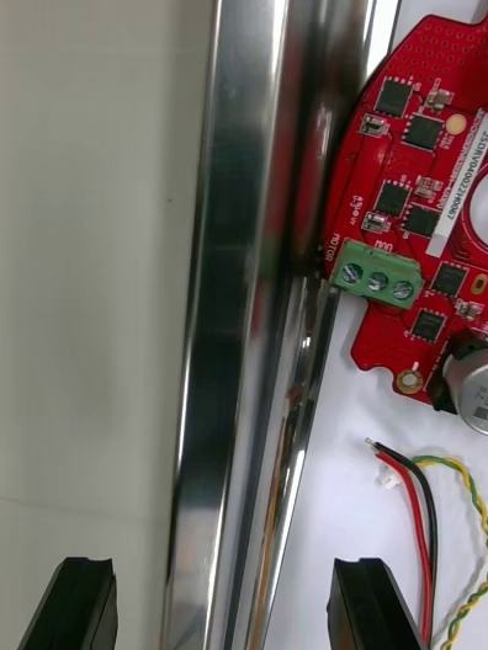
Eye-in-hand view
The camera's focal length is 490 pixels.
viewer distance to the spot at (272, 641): 0.147 m
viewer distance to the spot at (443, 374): 0.104 m
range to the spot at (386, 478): 0.127 m
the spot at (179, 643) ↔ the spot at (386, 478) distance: 0.064 m
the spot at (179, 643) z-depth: 0.106 m
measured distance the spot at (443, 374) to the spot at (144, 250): 0.071 m
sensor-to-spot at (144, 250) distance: 0.111 m
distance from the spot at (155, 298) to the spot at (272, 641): 0.113 m
